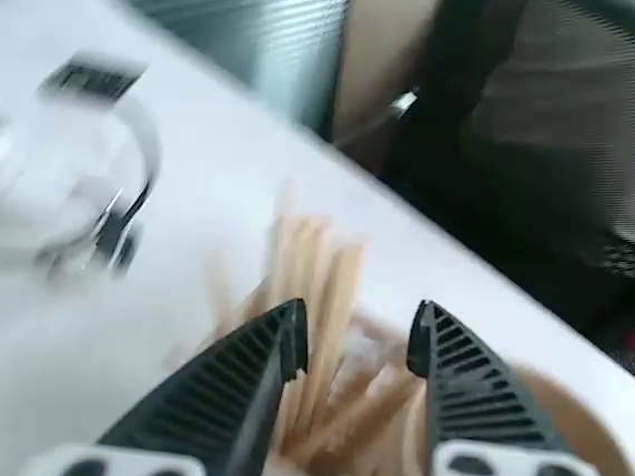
Question: I want to know how far point (x=487, y=373) is from the camera. (in cm)
Answer: I'd estimate 10.0 centimeters.

Question: What is the distance between the camera and point (x=495, y=428)? (in cm)
Answer: Around 8.5 centimeters.

Question: What's the straight distance from point (x=204, y=401) over to point (x=528, y=414)? (in cm)
Answer: Looks like 5.9 centimeters.

Question: what is distance of point (x=181, y=402) to the camera
(in cm)
Answer: Roughly 9.4 centimeters from the viewpoint.

